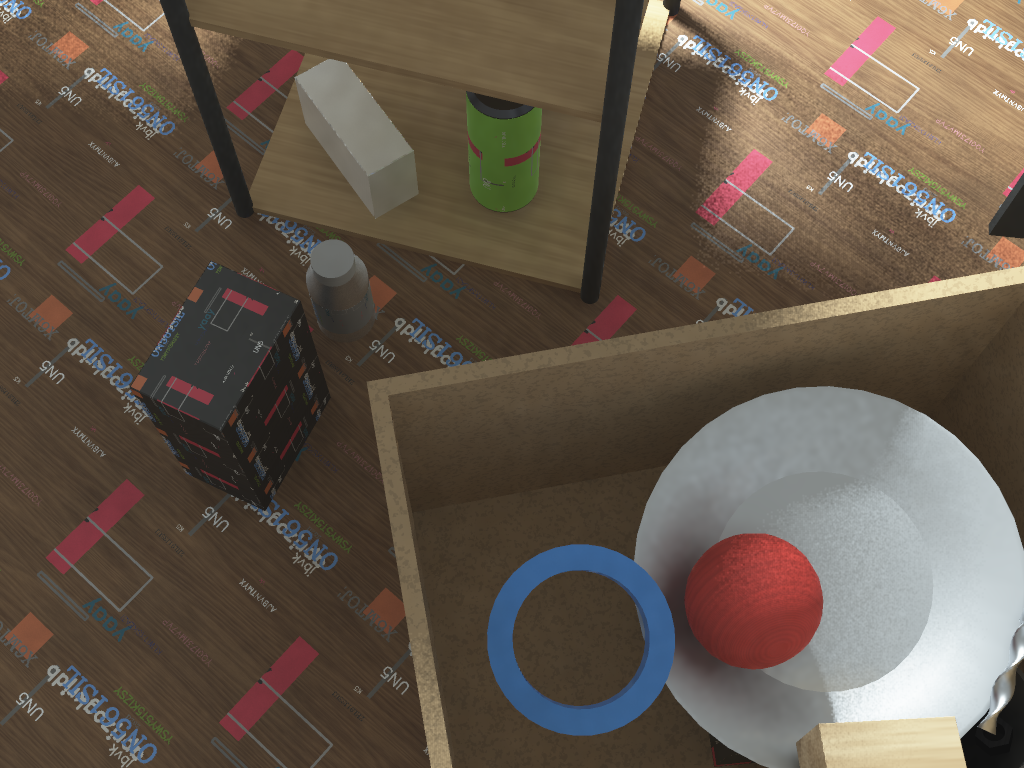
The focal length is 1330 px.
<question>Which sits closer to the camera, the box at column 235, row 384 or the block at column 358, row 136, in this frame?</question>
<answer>the box</answer>
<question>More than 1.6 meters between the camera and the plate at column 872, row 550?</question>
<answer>no</answer>
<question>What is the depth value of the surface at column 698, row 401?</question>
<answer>0.843 meters</answer>
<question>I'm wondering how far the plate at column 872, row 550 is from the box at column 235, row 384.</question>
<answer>0.392 meters</answer>
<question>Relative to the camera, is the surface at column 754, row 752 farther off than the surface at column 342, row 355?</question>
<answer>no</answer>
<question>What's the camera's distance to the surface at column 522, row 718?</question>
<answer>0.882 meters</answer>
